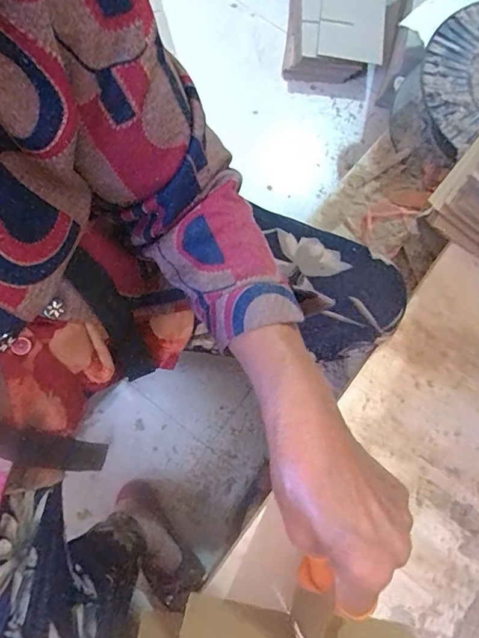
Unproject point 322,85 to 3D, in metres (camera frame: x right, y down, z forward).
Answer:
(0.169, -0.485, 0.949)

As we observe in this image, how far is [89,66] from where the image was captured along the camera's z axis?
20.5 cm

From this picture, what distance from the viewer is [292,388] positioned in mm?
271

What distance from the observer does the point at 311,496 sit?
25.3cm

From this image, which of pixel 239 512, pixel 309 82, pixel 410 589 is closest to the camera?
pixel 410 589

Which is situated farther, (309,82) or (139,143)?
(309,82)

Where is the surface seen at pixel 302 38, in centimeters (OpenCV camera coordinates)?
(12.5, -56.4, 91.4)

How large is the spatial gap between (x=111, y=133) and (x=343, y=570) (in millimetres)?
264

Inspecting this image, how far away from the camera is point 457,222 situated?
53.8 centimetres

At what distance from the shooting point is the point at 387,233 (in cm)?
64.1

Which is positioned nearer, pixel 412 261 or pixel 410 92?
pixel 412 261

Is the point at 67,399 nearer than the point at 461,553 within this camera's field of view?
Yes

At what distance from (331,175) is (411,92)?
24.4cm

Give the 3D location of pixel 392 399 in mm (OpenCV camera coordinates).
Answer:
(167, 89, 512)

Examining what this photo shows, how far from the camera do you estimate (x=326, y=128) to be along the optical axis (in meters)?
0.944

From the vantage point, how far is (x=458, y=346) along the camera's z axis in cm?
52.9

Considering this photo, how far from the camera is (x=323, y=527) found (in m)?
0.247

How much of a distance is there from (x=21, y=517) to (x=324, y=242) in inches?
15.41

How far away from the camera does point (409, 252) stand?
0.626 m

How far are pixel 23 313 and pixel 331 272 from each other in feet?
1.038

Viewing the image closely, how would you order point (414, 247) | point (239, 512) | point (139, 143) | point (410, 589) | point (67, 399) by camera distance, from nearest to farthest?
point (139, 143), point (67, 399), point (410, 589), point (414, 247), point (239, 512)

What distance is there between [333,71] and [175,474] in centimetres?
83.4

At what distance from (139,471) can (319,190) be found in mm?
632
